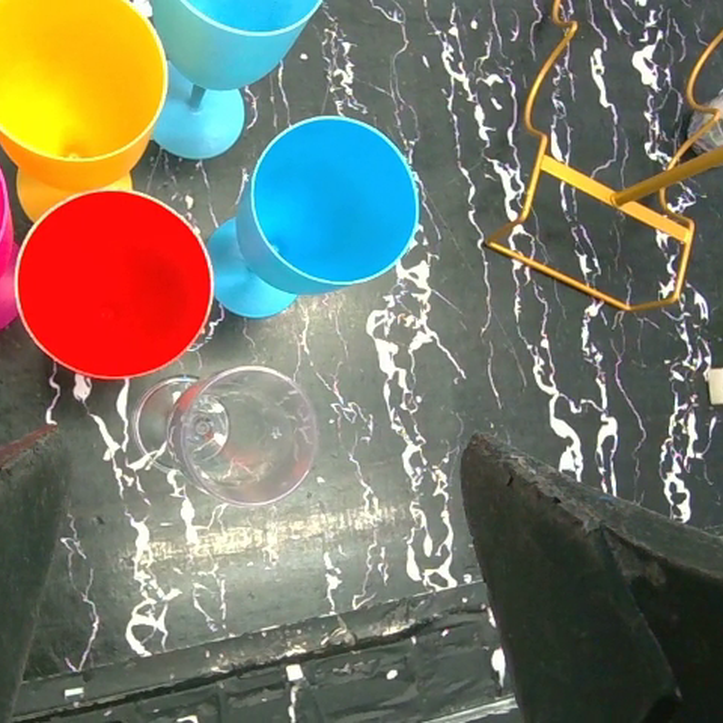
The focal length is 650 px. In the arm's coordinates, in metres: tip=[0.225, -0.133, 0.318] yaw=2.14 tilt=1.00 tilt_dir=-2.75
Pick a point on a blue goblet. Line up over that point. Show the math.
Blue goblet: pixel (226, 36)
Going straight down, the gripper lands at: (146, 434)
Gap right in the image ≈ 0.018 m
Gap up in the image ≈ 0.188 m
Image right, in the arm's axes = (cos(yaw), sin(yaw)) = (cos(2.14), sin(2.14)) = (-0.539, 0.842)
Image up, in the arm's axes = (-sin(yaw), cos(yaw)) = (-0.842, -0.539)
Move = gap right · image right + gap up · image up = 0.018 · (-0.539, 0.842) + 0.188 · (-0.842, -0.539) = (-0.168, -0.086) m
Target = tip + move = (0.225, -0.133) + (-0.168, -0.086) = (0.057, -0.219) m
Length of the move = √((-0.168)² + (-0.086)²) = 0.189 m
Lined up before the move (within 0.02 m)? 0.189 ≥ 0.02, so no
